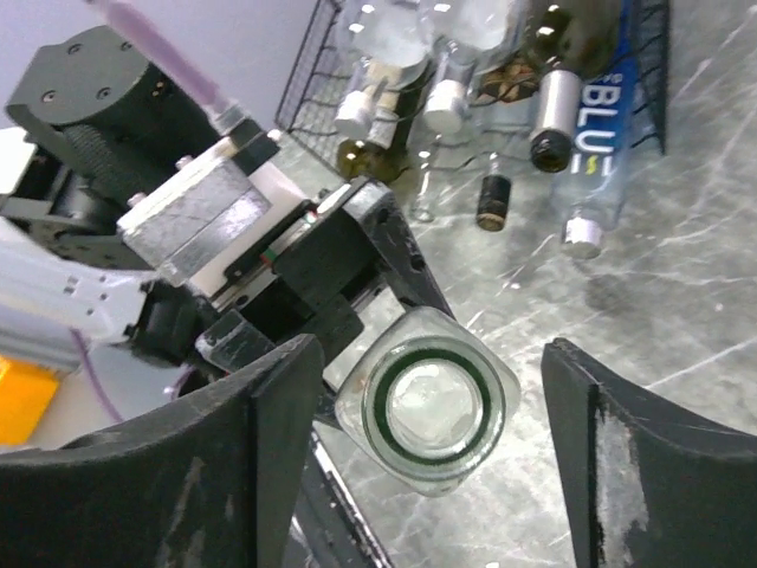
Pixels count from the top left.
Prompt: Scanning the image column by column from right to left, which do you reach first, the small bottle at (403, 405) or the dark bottle at (574, 26)?
Response: the dark bottle

Prompt: Someone ordered these by distance from the lens, farthest first: the dark bottle at (574, 26), then the small bottle at (403, 405). Is that wrong or correct?
Response: correct

Prompt: Counting sideways only, which of the small bottle at (403, 405) or the dark bottle at (574, 26) sits farther from the right side of the frame?
Response: the small bottle

